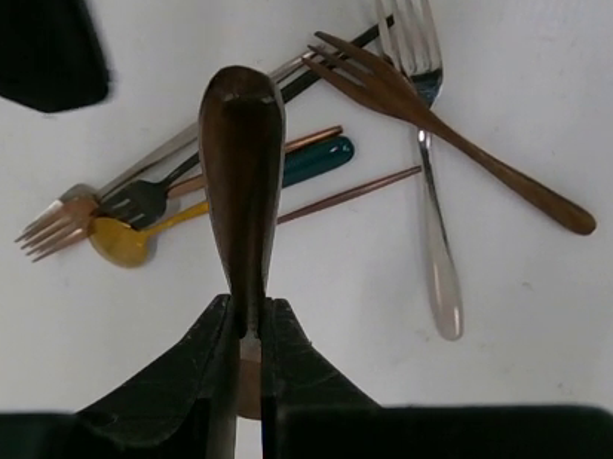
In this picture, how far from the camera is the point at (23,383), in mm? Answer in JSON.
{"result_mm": 443}
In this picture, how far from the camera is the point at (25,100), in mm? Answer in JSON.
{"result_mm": 89}
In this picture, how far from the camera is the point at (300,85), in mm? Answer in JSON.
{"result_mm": 298}
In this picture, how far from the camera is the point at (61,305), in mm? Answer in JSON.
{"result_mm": 401}
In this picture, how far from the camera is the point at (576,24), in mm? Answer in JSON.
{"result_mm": 263}
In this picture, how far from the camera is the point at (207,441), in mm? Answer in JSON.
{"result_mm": 74}
